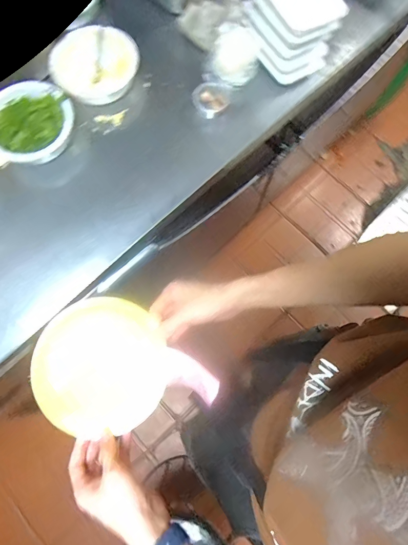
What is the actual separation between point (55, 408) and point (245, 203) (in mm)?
1211

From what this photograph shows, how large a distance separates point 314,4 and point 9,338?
2.836 feet

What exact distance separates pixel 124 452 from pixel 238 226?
1.171m

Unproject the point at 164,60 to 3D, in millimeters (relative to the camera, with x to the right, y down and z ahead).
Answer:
(-97, -523, 892)

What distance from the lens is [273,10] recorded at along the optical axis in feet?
2.263

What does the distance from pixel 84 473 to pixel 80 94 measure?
74.3cm

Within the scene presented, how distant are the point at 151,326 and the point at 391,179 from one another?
1.514m

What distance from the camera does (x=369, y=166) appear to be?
1593 mm

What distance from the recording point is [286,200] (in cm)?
154.1

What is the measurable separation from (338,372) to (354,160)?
4.818ft

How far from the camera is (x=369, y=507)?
0.823 feet

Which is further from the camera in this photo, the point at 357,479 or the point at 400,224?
the point at 400,224

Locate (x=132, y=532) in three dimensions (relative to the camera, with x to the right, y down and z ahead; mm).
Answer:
(-74, 271, 375)

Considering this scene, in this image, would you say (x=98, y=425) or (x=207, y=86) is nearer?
(x=98, y=425)

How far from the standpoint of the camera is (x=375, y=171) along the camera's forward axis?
1.592 meters

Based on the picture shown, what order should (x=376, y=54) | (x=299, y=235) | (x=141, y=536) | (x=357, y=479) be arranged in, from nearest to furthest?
(x=357, y=479) → (x=141, y=536) → (x=376, y=54) → (x=299, y=235)

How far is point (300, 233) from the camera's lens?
1.537m

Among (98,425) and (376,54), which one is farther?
(376,54)

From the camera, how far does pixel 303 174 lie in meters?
1.580

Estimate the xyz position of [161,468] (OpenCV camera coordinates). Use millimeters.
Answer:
(-148, 686, 1260)

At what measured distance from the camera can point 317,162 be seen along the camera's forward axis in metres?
1.591

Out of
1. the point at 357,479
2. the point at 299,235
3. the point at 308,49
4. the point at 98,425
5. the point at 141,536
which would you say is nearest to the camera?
the point at 357,479

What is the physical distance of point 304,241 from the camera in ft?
5.048
